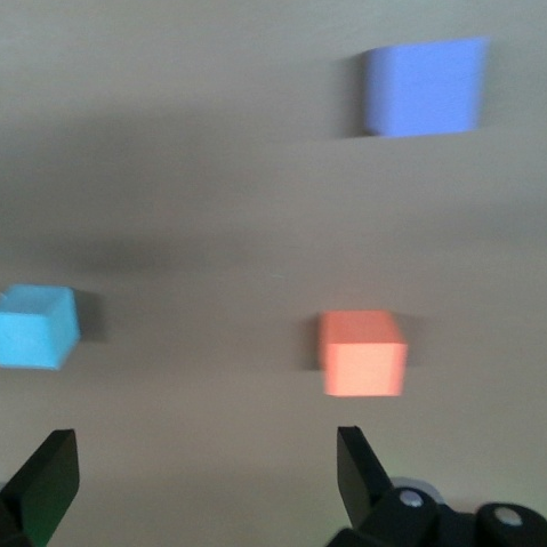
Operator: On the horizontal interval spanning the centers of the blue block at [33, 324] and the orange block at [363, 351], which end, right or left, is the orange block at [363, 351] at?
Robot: right
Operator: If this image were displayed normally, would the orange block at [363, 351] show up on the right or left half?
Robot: right
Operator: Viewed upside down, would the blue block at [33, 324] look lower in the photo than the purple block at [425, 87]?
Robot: no
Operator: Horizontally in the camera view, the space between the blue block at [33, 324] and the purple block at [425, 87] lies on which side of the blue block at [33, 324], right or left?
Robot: right
